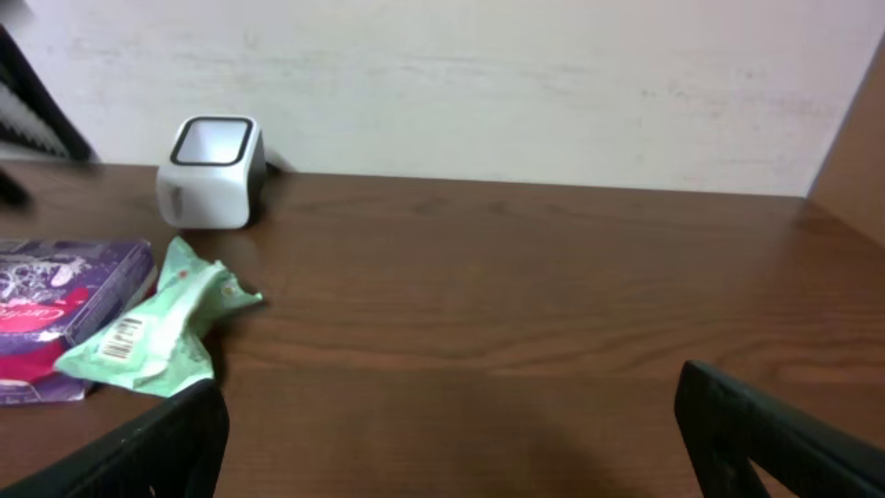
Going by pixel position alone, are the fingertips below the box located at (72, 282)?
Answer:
yes
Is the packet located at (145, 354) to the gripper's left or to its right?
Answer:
left
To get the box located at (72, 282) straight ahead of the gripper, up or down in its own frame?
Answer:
down
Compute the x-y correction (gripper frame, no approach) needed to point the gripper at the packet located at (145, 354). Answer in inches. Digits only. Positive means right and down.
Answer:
(-7.0, 3.9)
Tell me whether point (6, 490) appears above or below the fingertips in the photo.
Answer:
below
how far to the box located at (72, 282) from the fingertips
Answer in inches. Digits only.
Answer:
12.1
